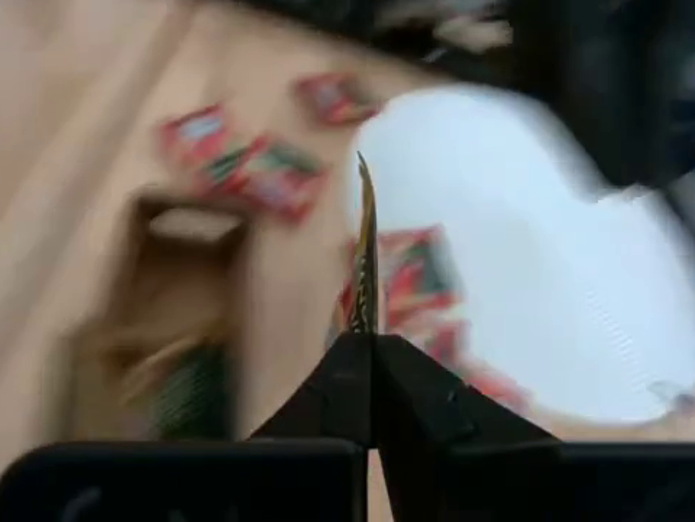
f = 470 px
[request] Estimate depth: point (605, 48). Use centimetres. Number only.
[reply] 16.6
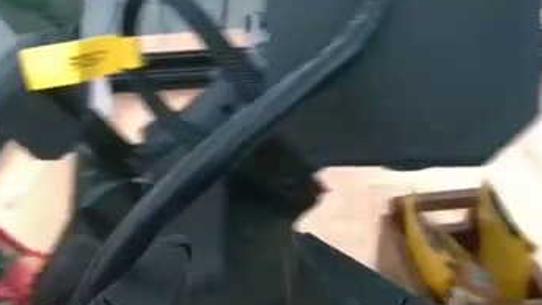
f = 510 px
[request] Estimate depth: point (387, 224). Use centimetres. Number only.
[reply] 36.9
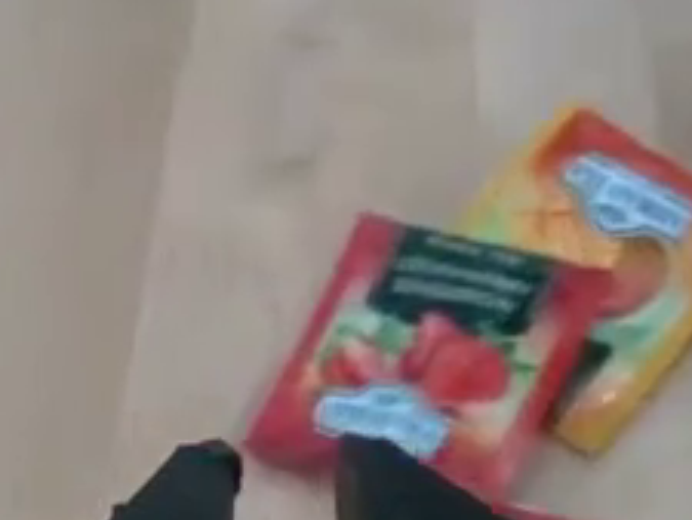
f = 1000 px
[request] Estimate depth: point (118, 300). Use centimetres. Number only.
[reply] 27.5
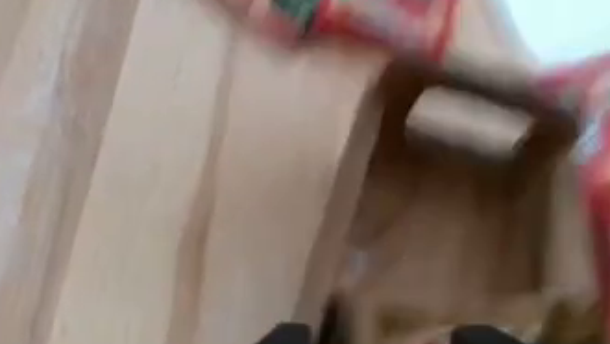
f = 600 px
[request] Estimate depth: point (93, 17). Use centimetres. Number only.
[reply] 27.6
